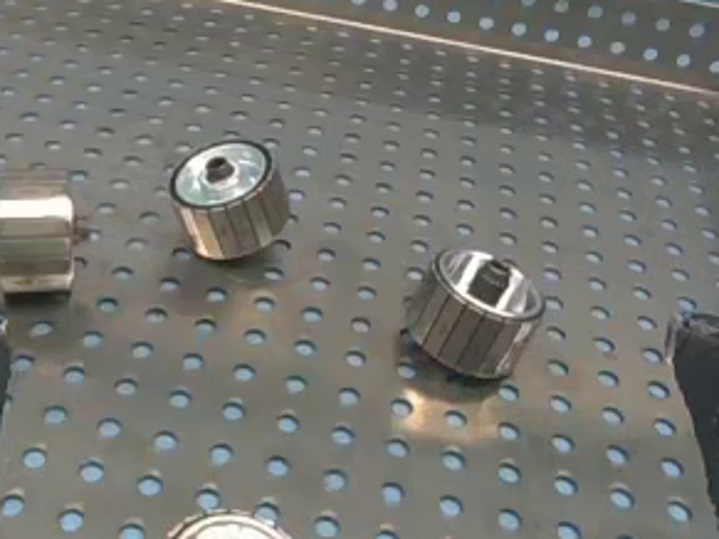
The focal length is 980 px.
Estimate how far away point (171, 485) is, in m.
0.245
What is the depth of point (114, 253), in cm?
30.7
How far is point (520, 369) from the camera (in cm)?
29.0
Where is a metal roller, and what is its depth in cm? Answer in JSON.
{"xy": [475, 312], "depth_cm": 26.6}
